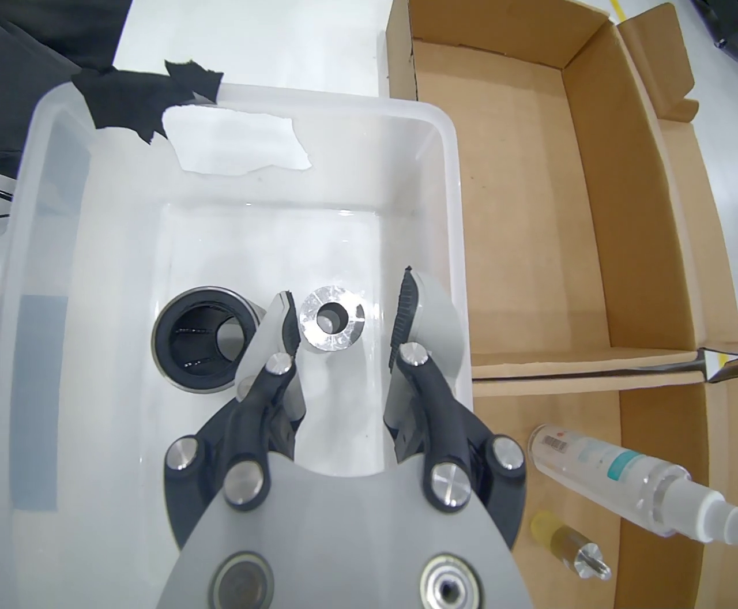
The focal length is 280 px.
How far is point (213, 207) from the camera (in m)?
0.210
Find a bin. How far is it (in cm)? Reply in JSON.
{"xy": [346, 105], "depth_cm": 13.2}
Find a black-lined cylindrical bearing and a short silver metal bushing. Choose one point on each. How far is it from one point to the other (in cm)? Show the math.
Black-lined cylindrical bearing: pixel (199, 339), depth ~ 15.6 cm
Short silver metal bushing: pixel (334, 318), depth ~ 16.7 cm
Difference across the image ~ 7.7 cm
Depth difference = 16.7 - 15.6 = 1.1 cm
Distance = sqrt(difference across the image**2 + depth difference**2) = sqrt(7.7**2 + 1.1**2) = 7.8 cm
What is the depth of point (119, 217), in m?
0.187
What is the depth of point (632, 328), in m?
0.224
